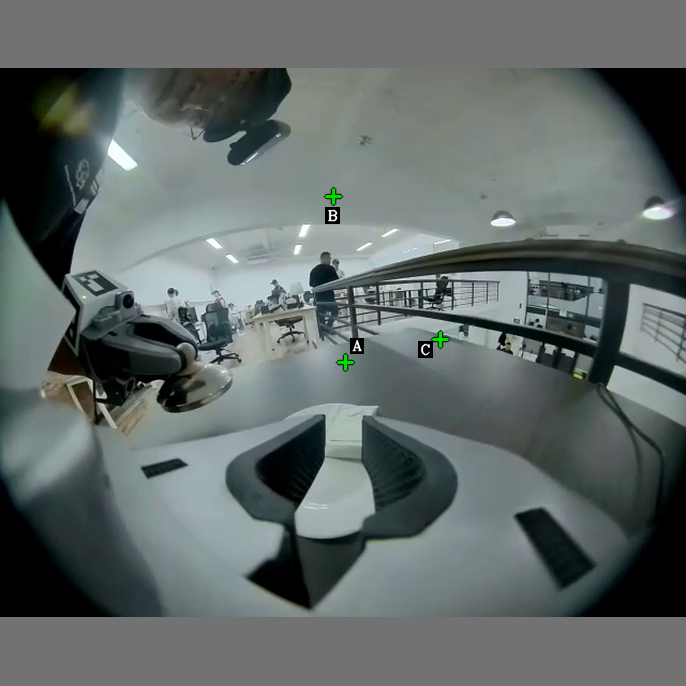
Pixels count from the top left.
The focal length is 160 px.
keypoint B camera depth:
7.4 feet
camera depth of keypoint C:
1.4 feet
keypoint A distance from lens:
1.3 feet
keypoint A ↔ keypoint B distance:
10.3 feet
